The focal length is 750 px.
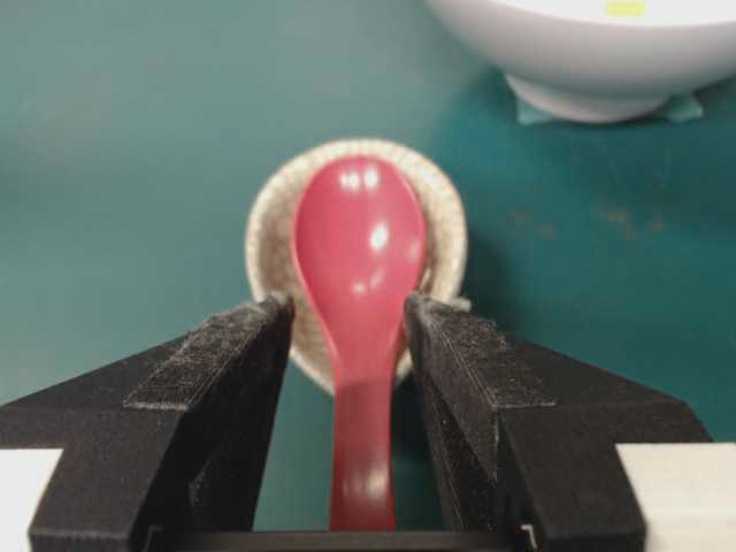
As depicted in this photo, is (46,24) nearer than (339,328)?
No

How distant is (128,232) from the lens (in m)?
0.256

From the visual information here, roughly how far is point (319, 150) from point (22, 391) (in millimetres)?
115

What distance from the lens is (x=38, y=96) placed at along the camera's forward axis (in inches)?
12.09

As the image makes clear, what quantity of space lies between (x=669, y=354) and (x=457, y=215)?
2.89 inches

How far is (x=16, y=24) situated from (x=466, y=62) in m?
0.207

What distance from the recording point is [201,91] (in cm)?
30.2

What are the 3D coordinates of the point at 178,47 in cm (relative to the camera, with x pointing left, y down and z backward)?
(8.1, -10.4, -32.3)

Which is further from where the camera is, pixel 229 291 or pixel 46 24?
pixel 46 24

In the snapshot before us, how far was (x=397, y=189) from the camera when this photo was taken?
0.715ft

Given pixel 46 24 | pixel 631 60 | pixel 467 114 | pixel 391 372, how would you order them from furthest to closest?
pixel 46 24
pixel 467 114
pixel 631 60
pixel 391 372

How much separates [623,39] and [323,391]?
127 millimetres

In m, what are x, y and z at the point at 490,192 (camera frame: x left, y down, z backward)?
(-0.043, -0.033, -0.258)

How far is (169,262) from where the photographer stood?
0.247 meters

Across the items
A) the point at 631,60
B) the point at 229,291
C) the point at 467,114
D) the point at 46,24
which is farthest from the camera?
the point at 46,24

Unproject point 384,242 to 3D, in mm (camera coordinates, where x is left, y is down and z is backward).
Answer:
(-6, -13, -212)

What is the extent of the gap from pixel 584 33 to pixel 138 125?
0.172m

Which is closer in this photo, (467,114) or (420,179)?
(420,179)

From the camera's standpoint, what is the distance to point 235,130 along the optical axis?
286mm

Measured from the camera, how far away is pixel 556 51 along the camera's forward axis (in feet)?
0.702

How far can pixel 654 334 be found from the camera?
219mm

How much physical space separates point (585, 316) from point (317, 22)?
18.5 centimetres

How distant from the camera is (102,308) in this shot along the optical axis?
237 millimetres
